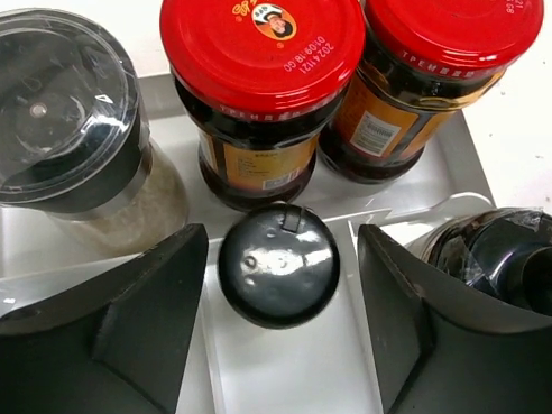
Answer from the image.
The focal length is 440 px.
Prompt: distance camera the dark nozzle-capped bottle
Use centimeters. Return JSON.
Response: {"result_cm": 13.0}

Prompt: Set the gripper width for the slim black-capped jar at column 278, row 267: how wide is it (centimeters)? Return JSON.
Response: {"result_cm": 4.0}

Prompt: How far off is the grey-lidded jar at column 39, row 118 from the slim black-capped jar at column 278, row 267 (centimeters)? Return JSON.
Response: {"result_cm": 8.3}

Prompt: Depth to the white tray, please. Use centimeters. Return JSON.
Response: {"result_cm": 22.6}

Prompt: How far is the white tray at column 281, row 393 from the dark nozzle-capped bottle at column 539, row 258 (centimeters)? Return JSON.
Response: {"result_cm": 15.2}

